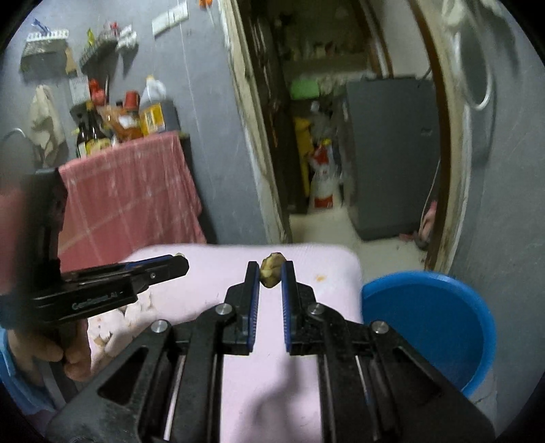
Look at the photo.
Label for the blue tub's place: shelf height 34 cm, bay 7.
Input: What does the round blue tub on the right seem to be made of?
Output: It seems to be made of plastic.
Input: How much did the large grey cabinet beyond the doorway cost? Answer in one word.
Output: Unknown
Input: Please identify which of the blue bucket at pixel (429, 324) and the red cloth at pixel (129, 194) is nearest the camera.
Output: the blue bucket
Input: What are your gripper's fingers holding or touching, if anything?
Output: They seem to be holding a small brownish-yellow object between their tips.
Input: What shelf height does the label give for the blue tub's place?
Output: 34 cm
